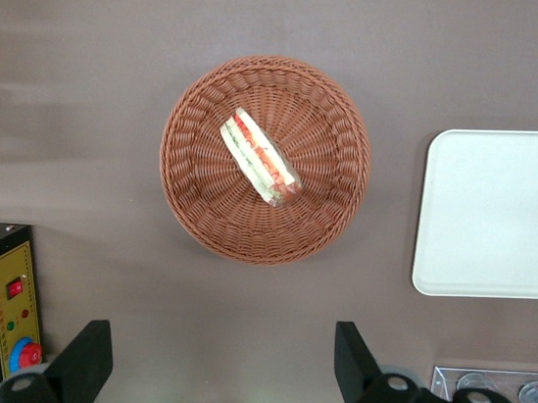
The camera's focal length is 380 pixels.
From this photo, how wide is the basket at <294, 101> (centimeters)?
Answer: Roughly 28.7 centimeters.
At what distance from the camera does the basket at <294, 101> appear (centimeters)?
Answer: Roughly 54.5 centimeters.
